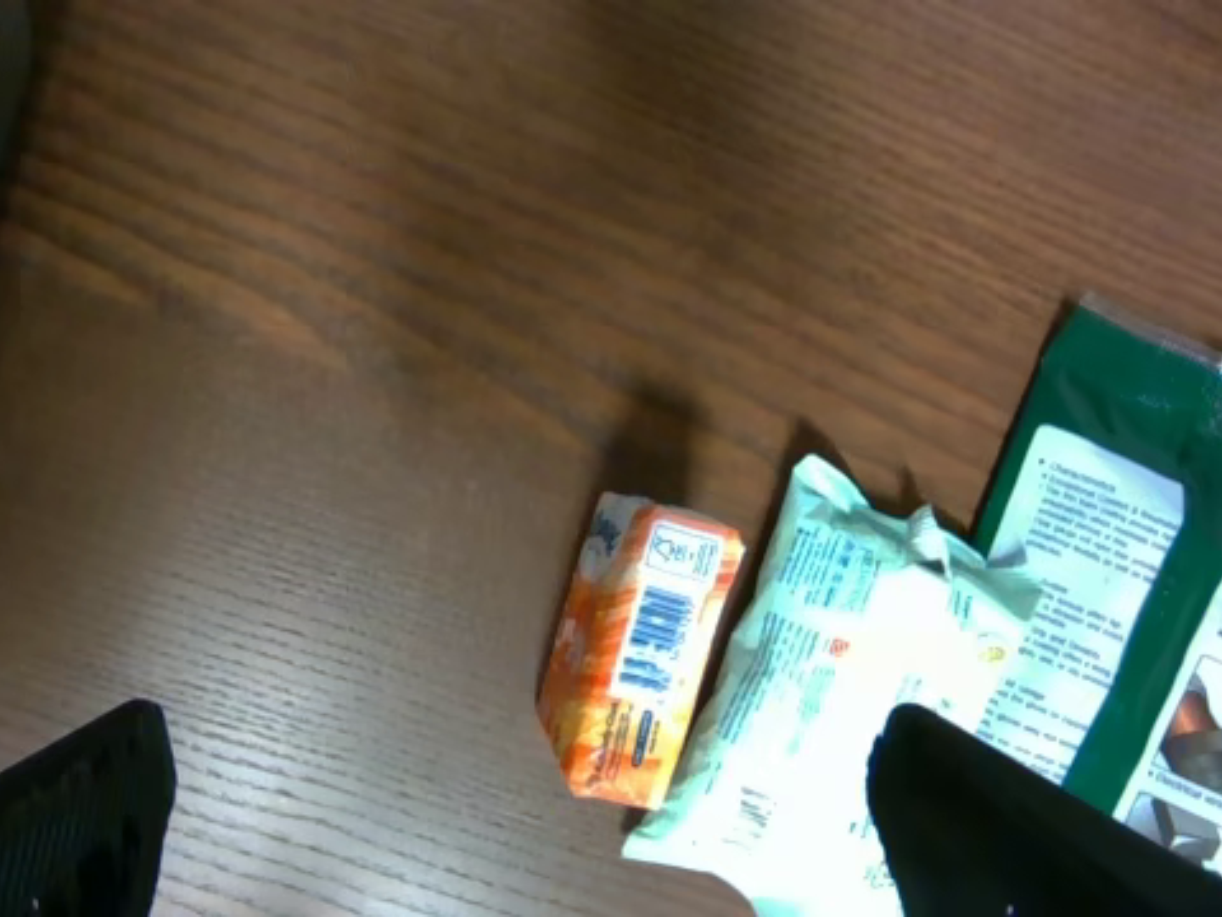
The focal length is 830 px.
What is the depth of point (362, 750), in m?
0.250
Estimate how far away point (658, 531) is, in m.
0.203
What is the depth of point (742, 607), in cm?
25.9
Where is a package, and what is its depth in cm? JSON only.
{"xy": [658, 559], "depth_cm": 20.3}
